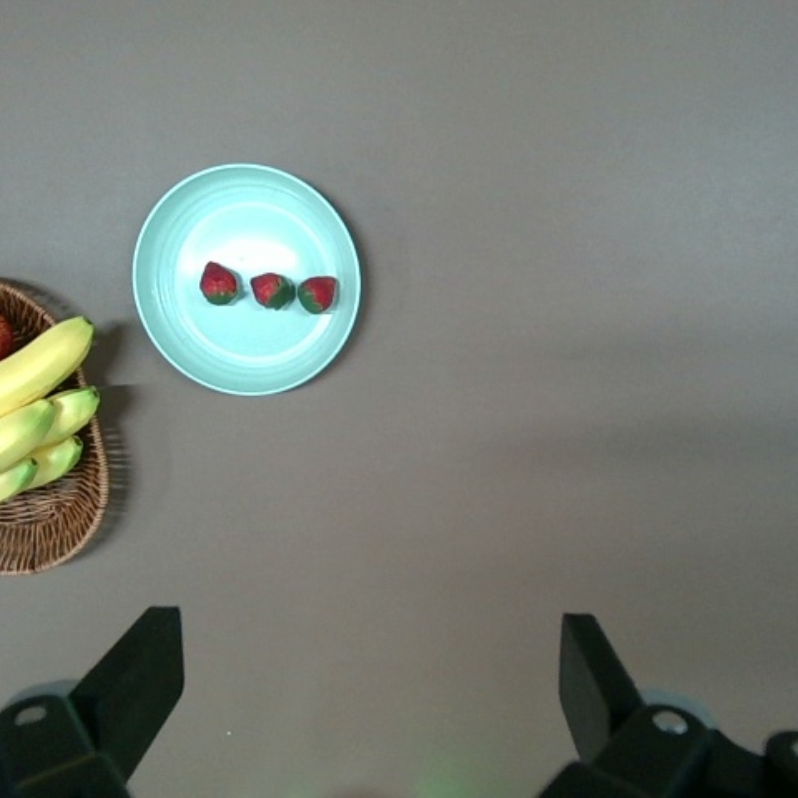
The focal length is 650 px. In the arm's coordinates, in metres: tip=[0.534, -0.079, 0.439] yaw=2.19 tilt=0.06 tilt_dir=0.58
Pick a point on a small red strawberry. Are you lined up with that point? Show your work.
Small red strawberry: at (220, 286)
Going straight down, the gripper lands at: (403, 401)
Offset right in the image ≈ -0.153 m
Offset up in the image ≈ 0.108 m
Image right, in the arm's axes = (cos(yaw), sin(yaw)) = (cos(2.19), sin(2.19)) = (-0.580, 0.814)
Image up, in the arm's axes = (-sin(yaw), cos(yaw)) = (-0.814, -0.580)
Move = offset right * image right + offset up * image up = -0.153 * (-0.580, 0.814) + 0.108 * (-0.814, -0.580) = (0.001, -0.187) m
New position = tip + move = (0.534, -0.079) + (0.001, -0.187) = (0.535, -0.266) m
Length of the move = sqrt(0.001^2 + (-0.187)^2) = 0.187 m
Lined up (within 0.02 m)? 0.187 >= 0.02, so no
